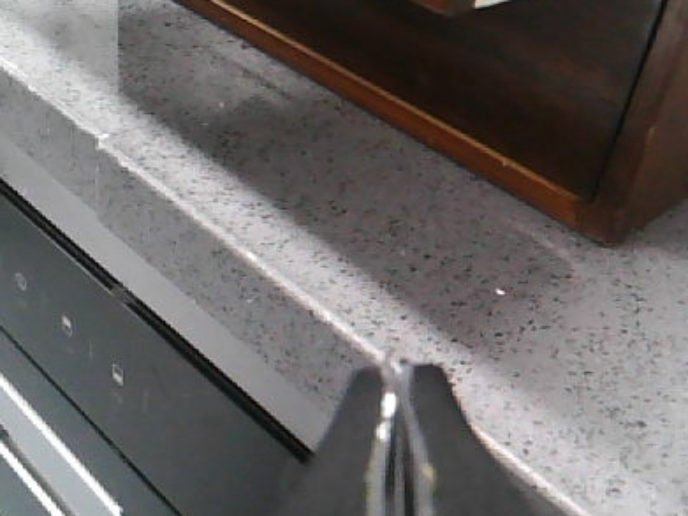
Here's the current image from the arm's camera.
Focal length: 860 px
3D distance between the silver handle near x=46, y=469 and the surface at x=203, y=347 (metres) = 0.246
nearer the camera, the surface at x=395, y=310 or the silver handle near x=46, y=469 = surface at x=395, y=310
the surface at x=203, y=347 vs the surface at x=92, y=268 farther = surface at x=92, y=268
